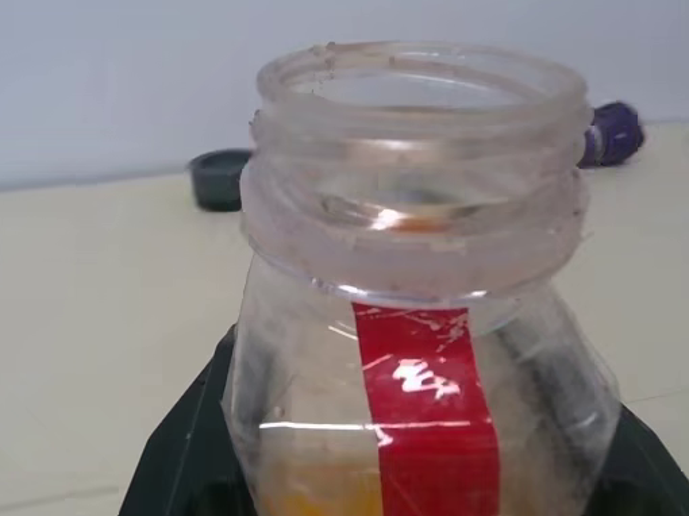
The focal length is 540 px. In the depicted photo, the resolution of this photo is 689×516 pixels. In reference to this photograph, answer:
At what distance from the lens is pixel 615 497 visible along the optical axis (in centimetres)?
6.4

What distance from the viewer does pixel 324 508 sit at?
0.196 ft

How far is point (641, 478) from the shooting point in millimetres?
64

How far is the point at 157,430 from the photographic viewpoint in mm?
68

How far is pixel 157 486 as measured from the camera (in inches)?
2.33

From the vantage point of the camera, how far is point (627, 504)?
0.209ft
